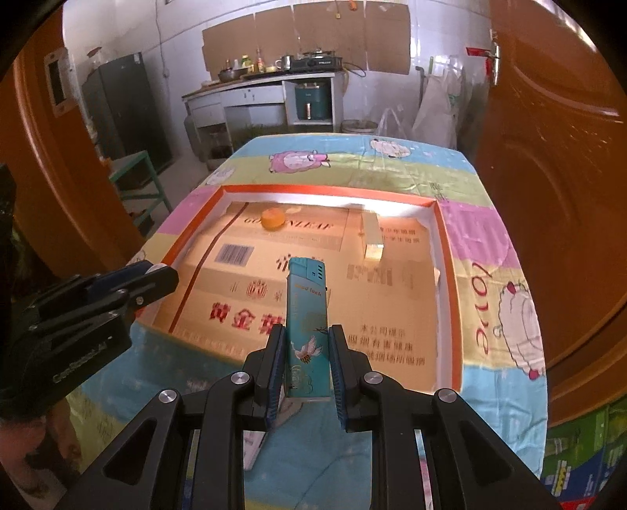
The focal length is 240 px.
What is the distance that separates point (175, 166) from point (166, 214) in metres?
1.032

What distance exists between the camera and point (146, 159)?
1.170m

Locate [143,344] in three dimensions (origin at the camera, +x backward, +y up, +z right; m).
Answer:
(-0.204, -0.080, -0.177)

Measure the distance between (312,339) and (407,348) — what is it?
107mm

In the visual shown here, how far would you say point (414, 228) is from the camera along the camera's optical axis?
272 millimetres

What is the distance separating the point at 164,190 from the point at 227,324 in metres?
2.187

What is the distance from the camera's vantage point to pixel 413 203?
0.898 ft

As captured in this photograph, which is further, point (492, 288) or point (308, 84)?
point (308, 84)

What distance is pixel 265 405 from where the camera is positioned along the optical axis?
7.0 centimetres

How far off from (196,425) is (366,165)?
1.404 feet

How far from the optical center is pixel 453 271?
0.633 feet

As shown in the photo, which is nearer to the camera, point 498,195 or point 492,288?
point 492,288

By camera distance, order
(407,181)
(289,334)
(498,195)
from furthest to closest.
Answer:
(498,195), (407,181), (289,334)

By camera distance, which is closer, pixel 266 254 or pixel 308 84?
pixel 266 254

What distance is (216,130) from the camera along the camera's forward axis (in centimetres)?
166.1

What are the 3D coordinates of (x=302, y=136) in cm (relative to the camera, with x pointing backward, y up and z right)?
(-52.8, 32.1, -1.7)

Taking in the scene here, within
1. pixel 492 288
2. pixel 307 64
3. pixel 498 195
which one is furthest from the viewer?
pixel 307 64

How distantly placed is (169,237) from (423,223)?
0.348 m

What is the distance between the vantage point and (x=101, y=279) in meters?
0.124

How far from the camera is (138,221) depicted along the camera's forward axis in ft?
4.316

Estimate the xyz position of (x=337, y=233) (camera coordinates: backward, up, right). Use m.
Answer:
(-0.277, 0.040, 0.032)

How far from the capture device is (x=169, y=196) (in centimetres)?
174.0

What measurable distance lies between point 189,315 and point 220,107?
181.9 cm
